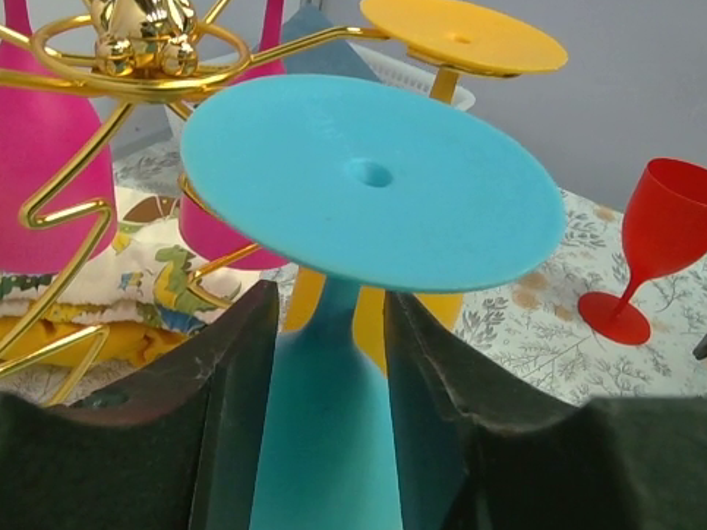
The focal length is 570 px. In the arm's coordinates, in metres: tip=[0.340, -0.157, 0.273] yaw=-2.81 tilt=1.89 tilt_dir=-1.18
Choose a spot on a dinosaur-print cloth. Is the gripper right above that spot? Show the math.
Dinosaur-print cloth: at (136, 281)
Spot straight below the gripper: (322, 294)
Gap right in the image: about -0.115 m
Gap up in the image: about 0.223 m
Image right, in the arm's axes = (cos(yaw), sin(yaw)) = (cos(-2.81), sin(-2.81)) = (-0.946, -0.326)
Image up, in the arm's axes = (-sin(yaw), cos(yaw)) = (0.326, -0.946)
Move = gap right * image right + gap up * image up = -0.115 * (-0.946, -0.326) + 0.223 * (0.326, -0.946) = (0.181, -0.173) m
Goal = tip + move = (0.340, -0.157) + (0.181, -0.173) = (0.521, -0.330) m
Length of the move = sqrt(0.181^2 + (-0.173)^2) = 0.250 m
Lined up (within 0.02 m)? 0.250 >= 0.02, so no
